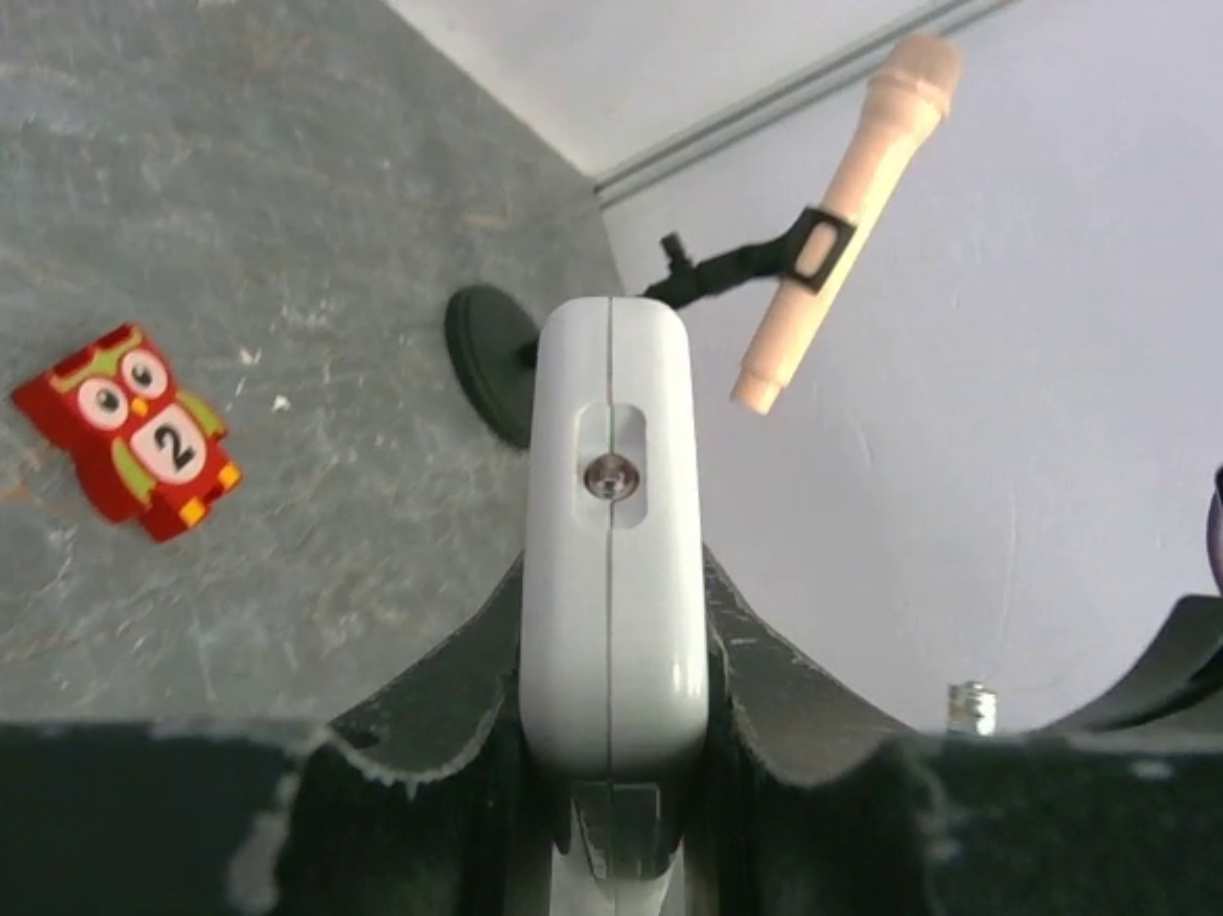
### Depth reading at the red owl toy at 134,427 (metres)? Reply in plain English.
Roughly 0.309 m.

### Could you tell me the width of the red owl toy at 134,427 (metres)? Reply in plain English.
Maybe 0.048 m.

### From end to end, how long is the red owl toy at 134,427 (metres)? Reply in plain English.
It's 0.069 m long.

